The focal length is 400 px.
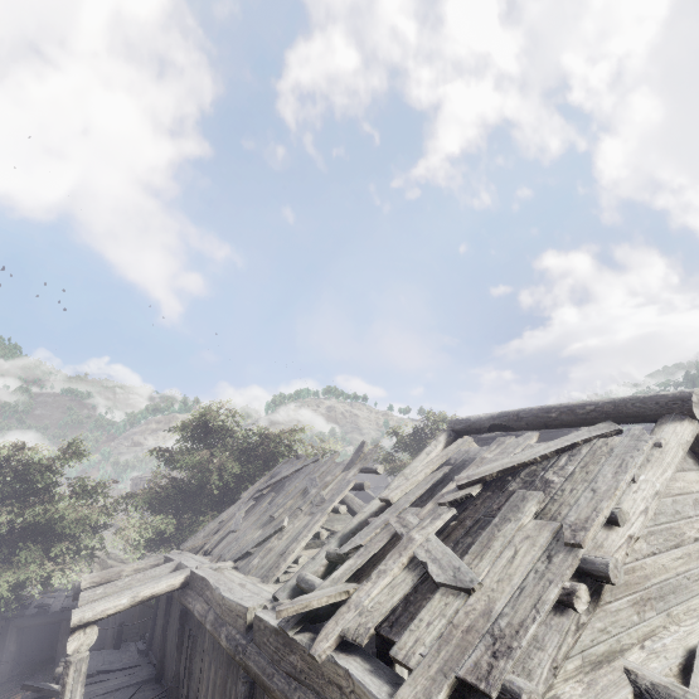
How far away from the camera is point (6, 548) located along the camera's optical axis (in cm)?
1798

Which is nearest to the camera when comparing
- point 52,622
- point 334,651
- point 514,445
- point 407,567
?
point 334,651

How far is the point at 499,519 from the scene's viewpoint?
4722 mm

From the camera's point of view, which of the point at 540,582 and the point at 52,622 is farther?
the point at 52,622

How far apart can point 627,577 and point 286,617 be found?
409cm

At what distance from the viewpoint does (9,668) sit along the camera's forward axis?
21.0 metres

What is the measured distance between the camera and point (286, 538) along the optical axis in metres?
9.89

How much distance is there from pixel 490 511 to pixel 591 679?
202 centimetres

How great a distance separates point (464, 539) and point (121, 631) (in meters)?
15.7

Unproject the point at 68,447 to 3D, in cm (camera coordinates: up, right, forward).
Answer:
(-504, -1375, 2035)

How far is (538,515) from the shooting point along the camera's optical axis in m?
4.59

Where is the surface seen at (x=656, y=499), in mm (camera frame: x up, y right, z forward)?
(-1753, 3526, 4338)

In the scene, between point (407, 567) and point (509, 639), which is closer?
point (509, 639)

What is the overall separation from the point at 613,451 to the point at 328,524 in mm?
14007

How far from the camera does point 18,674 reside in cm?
2119

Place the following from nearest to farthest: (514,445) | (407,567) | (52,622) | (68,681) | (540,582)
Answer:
(540,582) < (407,567) < (514,445) < (68,681) < (52,622)

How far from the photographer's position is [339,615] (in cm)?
461

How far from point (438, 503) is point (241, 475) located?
1729cm

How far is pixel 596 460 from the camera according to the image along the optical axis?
5128 millimetres

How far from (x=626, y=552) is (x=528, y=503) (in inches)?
43.0

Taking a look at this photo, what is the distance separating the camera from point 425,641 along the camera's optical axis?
11.8 feet

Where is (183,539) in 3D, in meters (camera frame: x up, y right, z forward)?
(-9.15, -7.79, 18.95)
